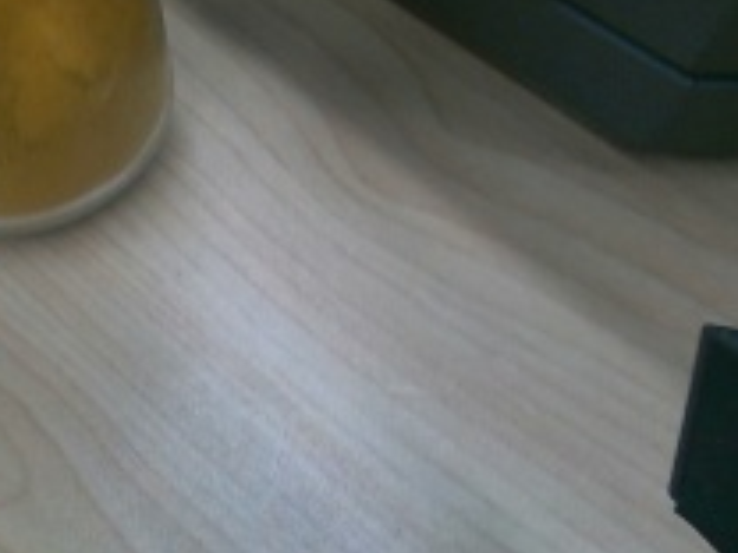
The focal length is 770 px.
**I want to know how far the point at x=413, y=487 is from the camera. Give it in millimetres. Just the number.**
124

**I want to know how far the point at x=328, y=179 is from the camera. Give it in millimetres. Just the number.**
152

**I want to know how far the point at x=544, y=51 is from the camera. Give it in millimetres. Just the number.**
155

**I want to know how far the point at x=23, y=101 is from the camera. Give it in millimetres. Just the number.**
110

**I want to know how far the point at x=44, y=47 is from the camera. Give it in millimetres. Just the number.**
108

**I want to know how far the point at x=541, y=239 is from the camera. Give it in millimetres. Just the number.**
152

